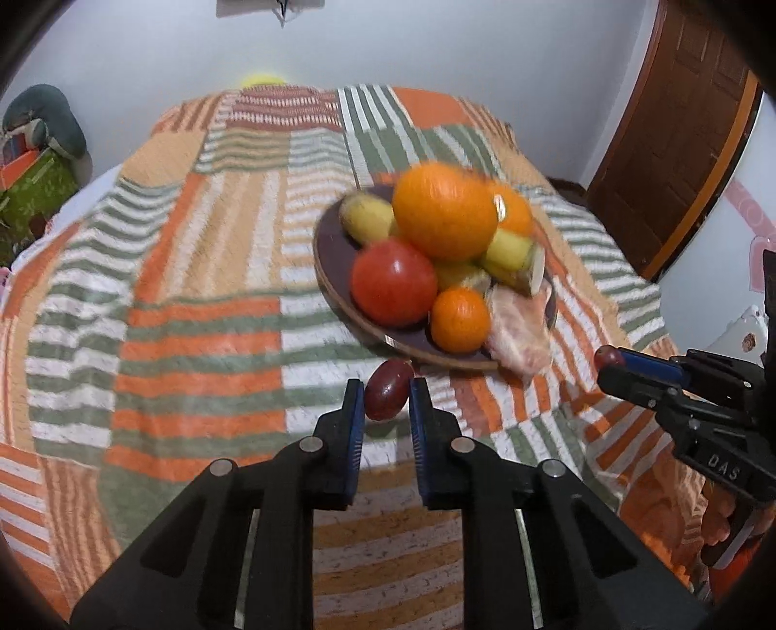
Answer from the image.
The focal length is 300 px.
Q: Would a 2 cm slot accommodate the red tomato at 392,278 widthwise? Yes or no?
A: no
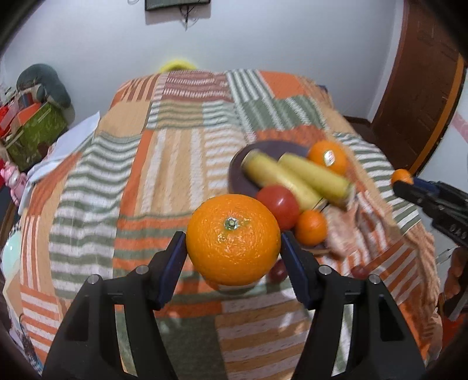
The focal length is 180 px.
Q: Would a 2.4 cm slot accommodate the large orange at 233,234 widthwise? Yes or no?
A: no
